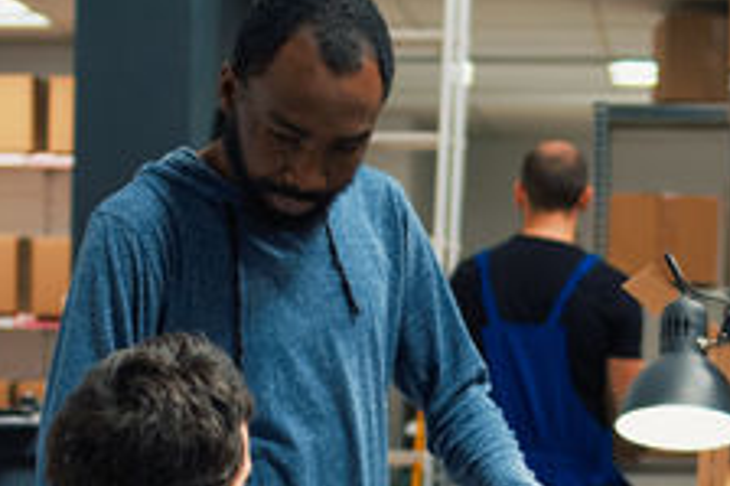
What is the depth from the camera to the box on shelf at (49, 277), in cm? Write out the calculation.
Edges: (49, 235), (49, 318)
Actual span across the line of sight ≈ 33.5 cm
Span in the image = 318 - 235 = 83 px
Focal length ≈ 1830 px
Depth = focal length * actual span / span in the image = 1830 * 33.5 / 83 = 738.6 cm
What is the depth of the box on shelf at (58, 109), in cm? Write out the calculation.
Edges: (61, 75), (59, 153)
Actual span across the line of sight ≈ 32.0 cm
Span in the image = sqrt((61 - 59)^2 + (153 - 75)^2) = 78 px
Depth = focal length * actual span / span in the image = 1830 * 32.0 / 78 = 750.8 cm
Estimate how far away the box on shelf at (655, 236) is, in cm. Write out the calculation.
Edges: (605, 244), (720, 243)
Actual span across the line of sight ≈ 33.1 cm
Span in the image = sqrt((720 - 605)^2 + (244 - 243)^2) = 115 px
Depth = focal length * actual span / span in the image = 1830 * 33.1 / 115 = 526.7 cm
